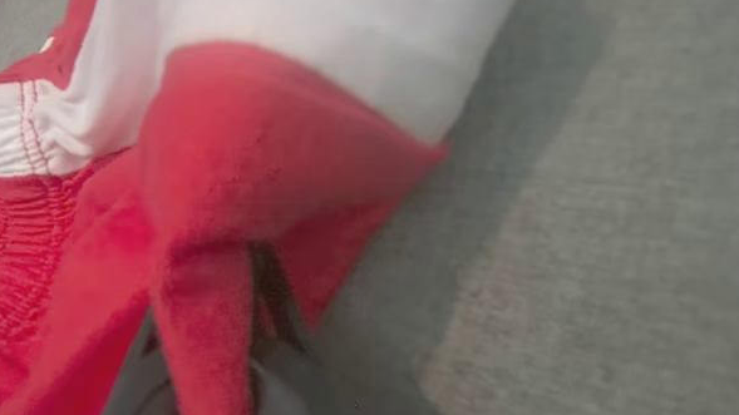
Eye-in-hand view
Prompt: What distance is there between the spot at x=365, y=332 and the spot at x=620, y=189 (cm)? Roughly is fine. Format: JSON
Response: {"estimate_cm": 5}

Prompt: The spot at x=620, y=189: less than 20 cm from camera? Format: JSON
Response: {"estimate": true}

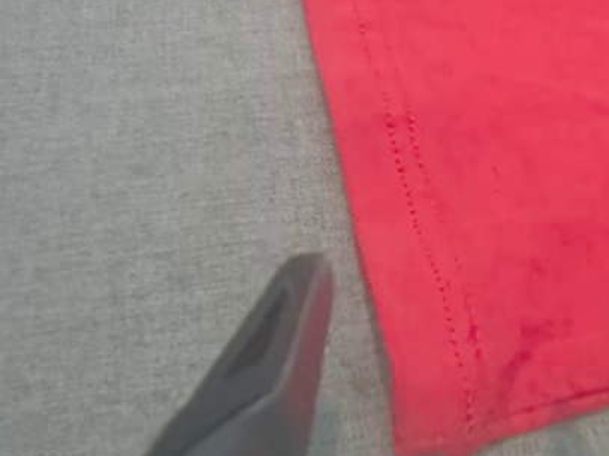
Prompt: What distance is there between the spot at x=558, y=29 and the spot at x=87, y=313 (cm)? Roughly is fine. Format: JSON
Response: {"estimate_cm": 12}

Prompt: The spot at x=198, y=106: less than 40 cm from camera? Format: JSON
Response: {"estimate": true}

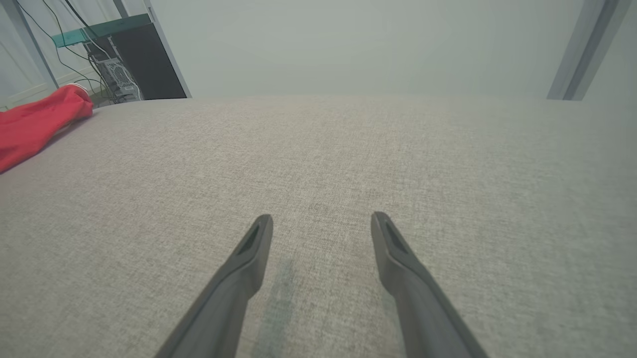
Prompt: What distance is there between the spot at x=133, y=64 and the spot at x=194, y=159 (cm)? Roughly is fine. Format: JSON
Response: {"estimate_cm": 115}

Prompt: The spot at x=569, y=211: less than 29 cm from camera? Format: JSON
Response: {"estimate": true}

